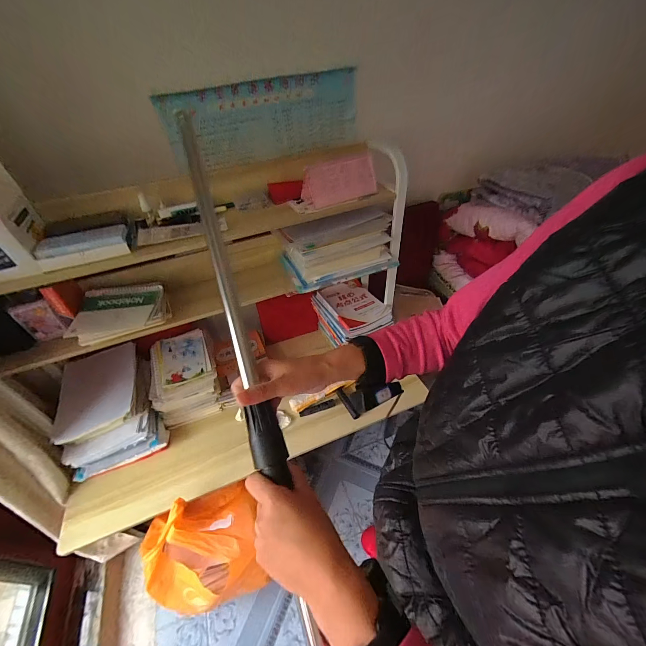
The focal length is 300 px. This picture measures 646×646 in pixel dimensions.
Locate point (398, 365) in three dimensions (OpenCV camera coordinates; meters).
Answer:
(0.105, 0.060, 0.411)

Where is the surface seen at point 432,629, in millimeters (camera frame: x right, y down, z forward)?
(122, 340, 329)

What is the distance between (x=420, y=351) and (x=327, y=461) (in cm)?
115.4

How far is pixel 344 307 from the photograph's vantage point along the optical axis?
116.1 cm

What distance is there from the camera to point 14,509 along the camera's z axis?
2.667ft

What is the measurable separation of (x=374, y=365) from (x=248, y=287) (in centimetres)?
66.8

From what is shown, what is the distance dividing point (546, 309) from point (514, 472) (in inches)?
4.47

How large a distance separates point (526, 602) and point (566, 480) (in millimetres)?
73

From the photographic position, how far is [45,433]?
0.855 m

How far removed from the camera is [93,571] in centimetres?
110.8

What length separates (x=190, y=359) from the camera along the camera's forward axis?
3.312ft

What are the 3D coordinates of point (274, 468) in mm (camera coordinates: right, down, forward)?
(-51, 152, 310)

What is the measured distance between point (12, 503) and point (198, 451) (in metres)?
0.470

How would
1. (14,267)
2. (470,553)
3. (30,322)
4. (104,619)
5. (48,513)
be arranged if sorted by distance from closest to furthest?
(470,553)
(14,267)
(30,322)
(48,513)
(104,619)

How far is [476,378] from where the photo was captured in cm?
24.5

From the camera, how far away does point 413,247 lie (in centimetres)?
141.1

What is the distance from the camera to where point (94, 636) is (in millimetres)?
979

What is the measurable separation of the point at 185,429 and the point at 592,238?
46.09 inches

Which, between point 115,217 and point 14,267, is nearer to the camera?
point 14,267

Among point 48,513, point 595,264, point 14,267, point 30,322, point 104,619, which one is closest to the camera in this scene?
point 595,264

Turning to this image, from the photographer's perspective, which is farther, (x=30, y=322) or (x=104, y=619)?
(x=104, y=619)

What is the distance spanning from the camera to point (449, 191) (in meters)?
1.357

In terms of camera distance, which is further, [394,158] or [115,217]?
[394,158]
